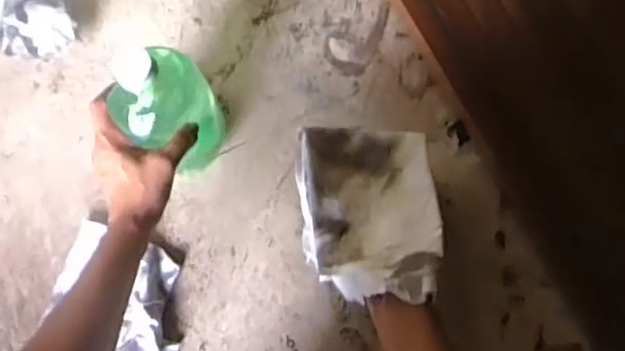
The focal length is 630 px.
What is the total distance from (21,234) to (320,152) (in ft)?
1.10

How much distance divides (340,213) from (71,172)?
0.993 feet

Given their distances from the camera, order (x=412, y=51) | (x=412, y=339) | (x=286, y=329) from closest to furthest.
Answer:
(x=412, y=339) → (x=286, y=329) → (x=412, y=51)

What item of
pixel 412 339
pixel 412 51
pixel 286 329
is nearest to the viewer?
pixel 412 339

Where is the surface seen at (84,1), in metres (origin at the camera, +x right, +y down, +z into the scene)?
(-0.261, -0.199, 0.725)

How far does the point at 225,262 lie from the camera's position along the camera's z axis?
65.8 cm

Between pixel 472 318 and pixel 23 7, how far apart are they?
0.58 m

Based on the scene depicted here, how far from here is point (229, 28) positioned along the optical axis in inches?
28.11

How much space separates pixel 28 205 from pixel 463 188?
0.46m

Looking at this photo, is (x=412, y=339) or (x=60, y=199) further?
(x=60, y=199)

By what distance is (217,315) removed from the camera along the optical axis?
644mm

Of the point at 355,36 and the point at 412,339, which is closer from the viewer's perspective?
the point at 412,339

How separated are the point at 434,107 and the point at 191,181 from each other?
0.901 feet

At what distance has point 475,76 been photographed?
663 millimetres

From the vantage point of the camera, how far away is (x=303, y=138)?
1.988 ft

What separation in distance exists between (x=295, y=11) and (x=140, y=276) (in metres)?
0.34

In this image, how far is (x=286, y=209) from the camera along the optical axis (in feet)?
2.21

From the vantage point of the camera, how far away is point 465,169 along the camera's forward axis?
67.2cm

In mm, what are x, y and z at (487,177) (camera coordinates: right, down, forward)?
(184, 2, 666)

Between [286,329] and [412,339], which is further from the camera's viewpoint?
[286,329]

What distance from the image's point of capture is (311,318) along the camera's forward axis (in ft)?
2.11

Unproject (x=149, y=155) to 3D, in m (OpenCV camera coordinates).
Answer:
(-0.141, -0.017, 0.546)

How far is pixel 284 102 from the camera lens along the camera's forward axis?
69.6cm
